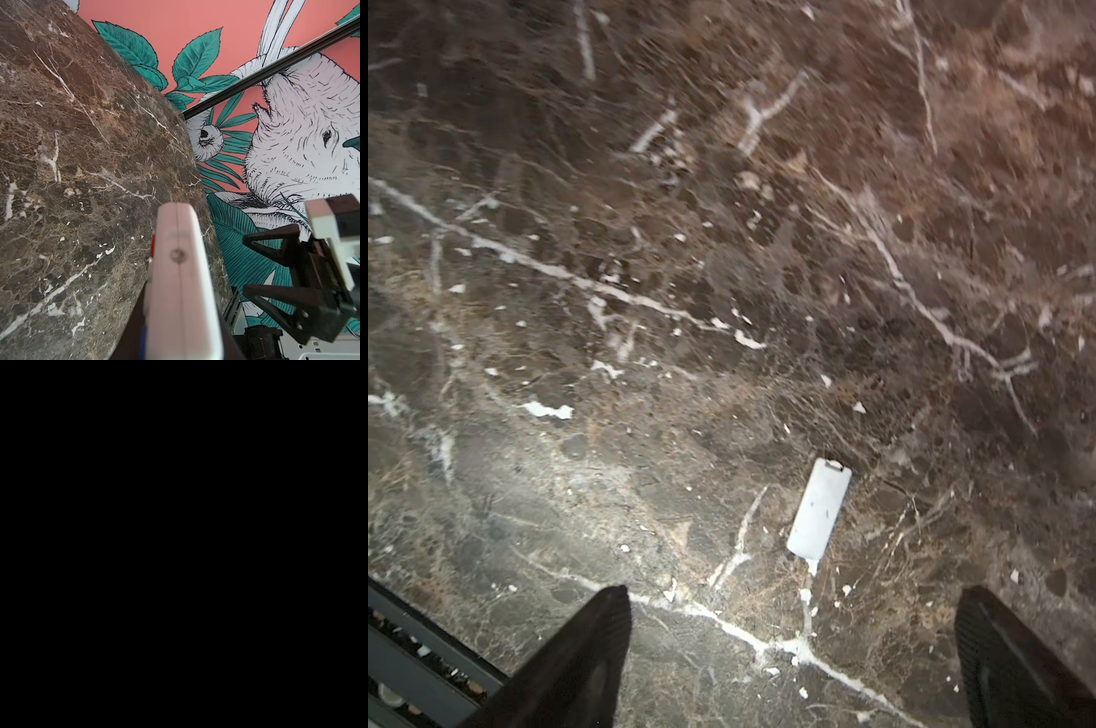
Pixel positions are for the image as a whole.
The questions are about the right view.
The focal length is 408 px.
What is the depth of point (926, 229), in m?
0.29
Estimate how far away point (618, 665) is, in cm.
8.6
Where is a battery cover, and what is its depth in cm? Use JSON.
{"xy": [820, 516], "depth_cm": 26.3}
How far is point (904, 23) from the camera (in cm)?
29.3
